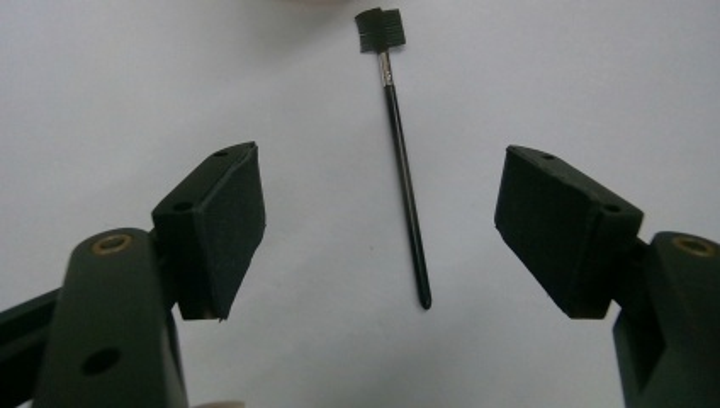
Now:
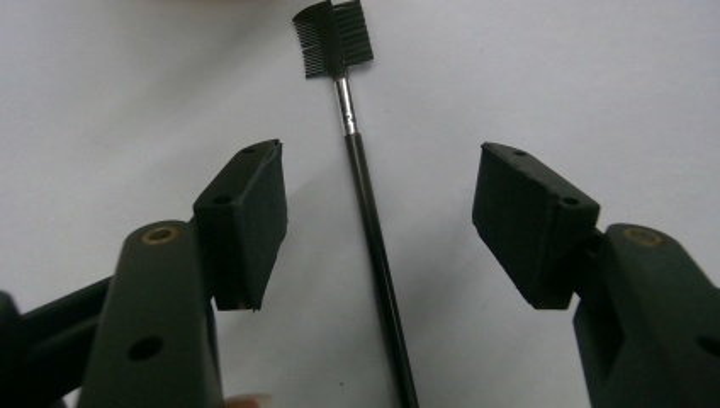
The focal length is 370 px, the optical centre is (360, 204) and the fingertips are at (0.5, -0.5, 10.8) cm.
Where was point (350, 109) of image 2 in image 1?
[389, 73]
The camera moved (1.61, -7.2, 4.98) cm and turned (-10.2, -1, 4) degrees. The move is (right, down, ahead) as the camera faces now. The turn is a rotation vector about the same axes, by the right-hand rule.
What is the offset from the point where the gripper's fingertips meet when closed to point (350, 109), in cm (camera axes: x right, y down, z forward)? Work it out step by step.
In image 1: (389, 73)
Lens distortion: small
Corrected for the turn = (389, 73) rotated by (10.2, 1, -4) degrees = (386, -9)
Shift in y = -9 − 109 = -118 px
Pixels from centre = -9 − 204 = -213 px
Depth = (focal length × move down − pixels from centre × move ahead) / shift = (370 × (-7.2) − (-213) × 4.98) / (-118) = (-2664 − (-1060.74)) / (-118) = -1603.26 / (-118) = 13.6 cm
Right of the camera = (x − centre x) × depth / focal length = (350 − 360) × 13.6 / 370 = -0.4 cm
Down from the camera = (y − centre y) × depth / focal length = (109 − 204) × 13.6 / 370 = -3.5 cm
From the fingertips = (right, down, depth) − fingertips = (-0.4, -3.5, 13.6) − (0.5, -0.5, 10.8) = (-0.9, -3.0, 2.8) cm
Between the fingers? no
